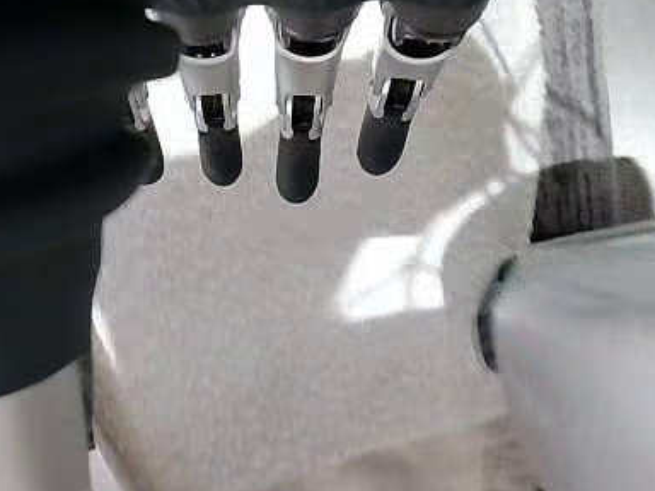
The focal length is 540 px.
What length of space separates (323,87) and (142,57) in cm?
10.1

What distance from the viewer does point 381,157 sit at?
0.791 feet

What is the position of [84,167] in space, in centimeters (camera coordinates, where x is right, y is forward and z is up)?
(-4.7, 10.1, 1.5)

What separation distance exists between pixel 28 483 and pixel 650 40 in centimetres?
58.6

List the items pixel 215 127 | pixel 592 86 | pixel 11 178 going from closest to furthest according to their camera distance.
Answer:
pixel 11 178
pixel 215 127
pixel 592 86

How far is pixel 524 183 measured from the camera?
471mm

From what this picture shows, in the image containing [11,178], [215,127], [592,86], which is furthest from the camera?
[592,86]

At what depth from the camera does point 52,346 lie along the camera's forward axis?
0.105 m

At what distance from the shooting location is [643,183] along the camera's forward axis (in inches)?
21.16

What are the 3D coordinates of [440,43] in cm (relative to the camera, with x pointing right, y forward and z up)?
(2.5, 14.2, 4.7)

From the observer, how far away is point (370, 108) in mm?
207

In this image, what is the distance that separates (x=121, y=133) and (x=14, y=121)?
0.136 feet

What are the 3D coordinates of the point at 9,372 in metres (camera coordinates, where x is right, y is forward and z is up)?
(-0.065, 0.100, -0.026)

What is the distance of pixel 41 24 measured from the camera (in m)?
0.063

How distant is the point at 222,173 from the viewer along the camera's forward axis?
0.821 feet

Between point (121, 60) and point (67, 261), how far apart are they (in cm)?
5.0

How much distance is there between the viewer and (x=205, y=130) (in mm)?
212

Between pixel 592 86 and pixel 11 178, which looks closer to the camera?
pixel 11 178

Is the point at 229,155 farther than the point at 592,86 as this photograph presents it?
No

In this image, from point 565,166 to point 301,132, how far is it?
1.165ft

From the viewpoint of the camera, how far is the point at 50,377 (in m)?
0.106

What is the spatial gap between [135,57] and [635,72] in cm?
54.8
